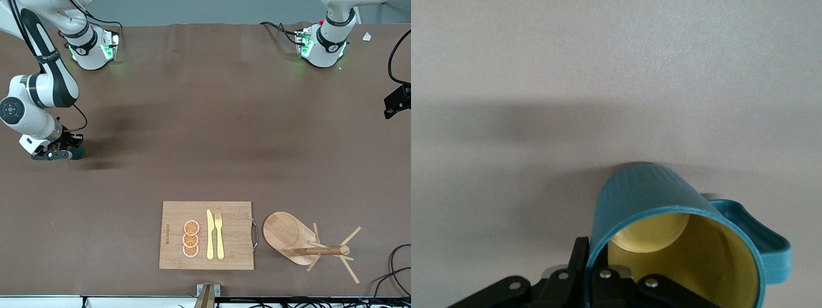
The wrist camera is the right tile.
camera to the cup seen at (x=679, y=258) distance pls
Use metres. It's 0.200 m away.
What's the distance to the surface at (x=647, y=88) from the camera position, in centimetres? I'd say 19.9 cm.
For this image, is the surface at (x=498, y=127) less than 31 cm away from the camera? yep
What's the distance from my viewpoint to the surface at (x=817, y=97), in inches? Around 8.0 in.
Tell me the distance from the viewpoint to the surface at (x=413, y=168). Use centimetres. About 21.1 cm from the camera.
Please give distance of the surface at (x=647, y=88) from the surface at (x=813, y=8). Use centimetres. ~12.1 cm
